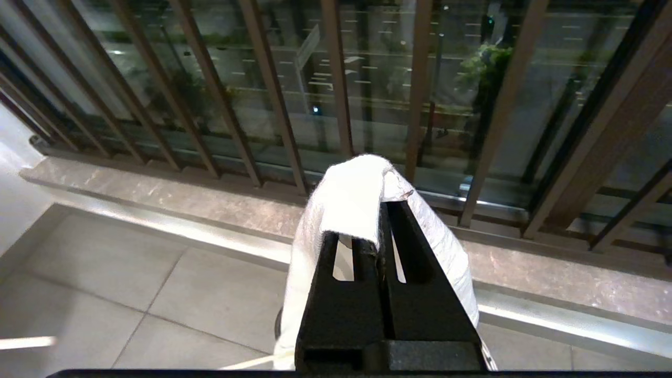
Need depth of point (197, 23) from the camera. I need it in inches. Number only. 21.5
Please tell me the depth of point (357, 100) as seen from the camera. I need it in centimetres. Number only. 58.0
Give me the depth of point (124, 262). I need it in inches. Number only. 46.7
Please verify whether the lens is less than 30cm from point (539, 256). No.
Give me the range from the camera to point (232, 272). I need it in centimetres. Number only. 111.4
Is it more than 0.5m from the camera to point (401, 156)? Yes.
